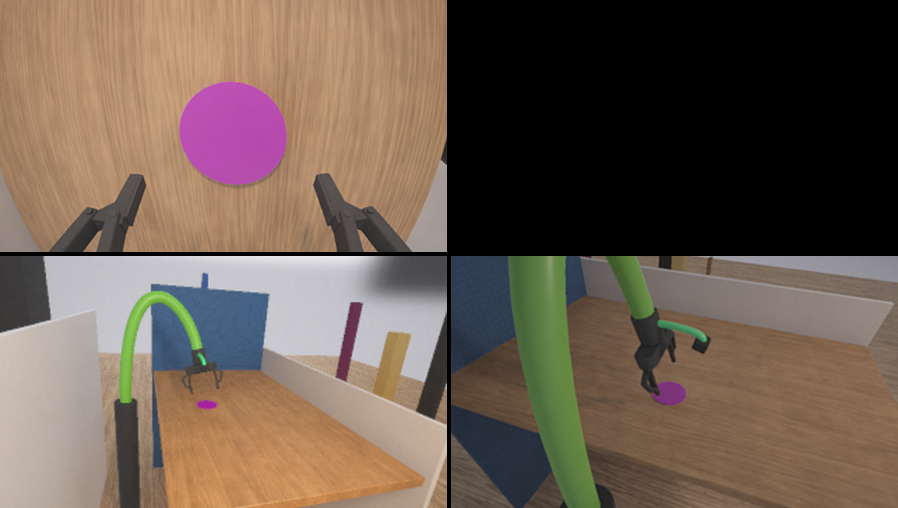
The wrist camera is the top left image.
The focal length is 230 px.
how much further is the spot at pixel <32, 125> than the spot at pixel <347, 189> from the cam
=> 6.6 centimetres
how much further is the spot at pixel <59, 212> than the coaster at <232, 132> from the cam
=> 11.3 centimetres
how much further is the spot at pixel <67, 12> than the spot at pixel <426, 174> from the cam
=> 2.6 centimetres
